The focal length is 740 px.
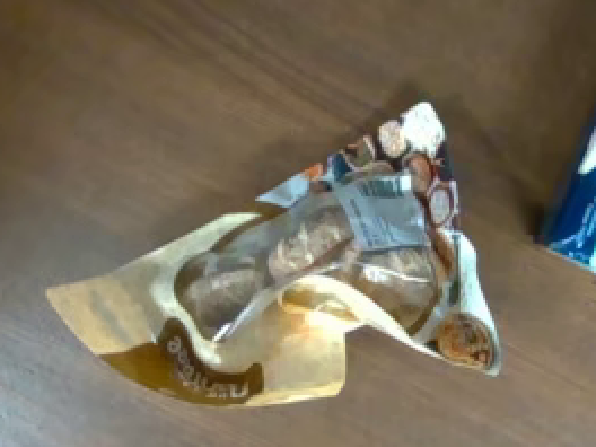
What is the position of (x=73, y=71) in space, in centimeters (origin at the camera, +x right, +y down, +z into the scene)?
(-12.1, -8.2, 41.3)

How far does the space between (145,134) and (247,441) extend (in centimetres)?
17.6

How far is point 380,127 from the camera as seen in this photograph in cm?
38.3

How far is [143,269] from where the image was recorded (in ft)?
1.30

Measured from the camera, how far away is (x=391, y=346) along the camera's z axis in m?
0.39

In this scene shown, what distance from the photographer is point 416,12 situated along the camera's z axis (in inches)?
15.07

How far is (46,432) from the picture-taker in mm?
422

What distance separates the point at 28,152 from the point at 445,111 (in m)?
0.23

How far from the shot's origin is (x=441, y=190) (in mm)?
360

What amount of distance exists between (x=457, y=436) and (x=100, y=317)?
0.20 meters

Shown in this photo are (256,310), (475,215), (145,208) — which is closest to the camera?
(256,310)

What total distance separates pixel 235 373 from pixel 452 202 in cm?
13.4

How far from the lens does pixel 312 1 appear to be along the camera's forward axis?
39.1 centimetres

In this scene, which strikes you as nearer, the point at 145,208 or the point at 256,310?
the point at 256,310

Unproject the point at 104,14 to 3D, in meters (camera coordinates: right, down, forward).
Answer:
(-0.103, -0.112, 0.409)

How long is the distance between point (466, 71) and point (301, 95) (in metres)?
0.09

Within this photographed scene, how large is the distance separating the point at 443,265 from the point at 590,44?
0.462 ft

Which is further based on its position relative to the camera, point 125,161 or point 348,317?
point 125,161

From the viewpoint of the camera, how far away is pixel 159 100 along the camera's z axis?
40.5 centimetres

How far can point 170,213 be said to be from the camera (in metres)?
0.41

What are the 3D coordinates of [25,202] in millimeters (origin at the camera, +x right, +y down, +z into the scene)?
(-149, -12, 419)

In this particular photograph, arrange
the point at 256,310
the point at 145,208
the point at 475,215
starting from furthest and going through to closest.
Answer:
the point at 145,208 > the point at 475,215 > the point at 256,310
